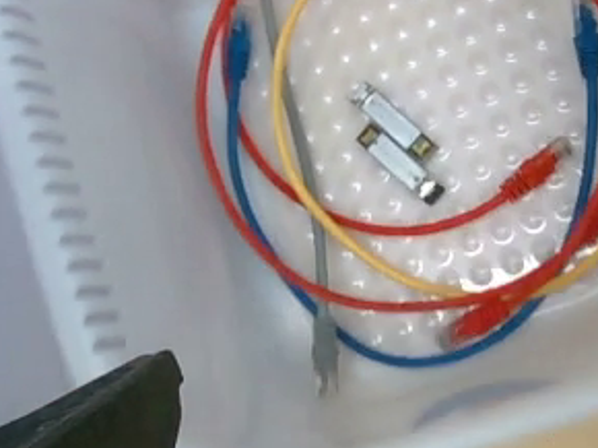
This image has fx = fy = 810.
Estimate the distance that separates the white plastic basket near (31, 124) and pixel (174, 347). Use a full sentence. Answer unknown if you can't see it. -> The 3D distance between the white plastic basket near (31, 124) and pixel (174, 347) comes to 116 mm.
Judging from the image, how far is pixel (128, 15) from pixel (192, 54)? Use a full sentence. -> The distance from pixel (128, 15) to pixel (192, 54) is 48 mm.
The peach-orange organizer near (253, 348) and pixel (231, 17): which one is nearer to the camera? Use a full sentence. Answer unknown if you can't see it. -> unknown
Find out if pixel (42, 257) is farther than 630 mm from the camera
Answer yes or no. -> no
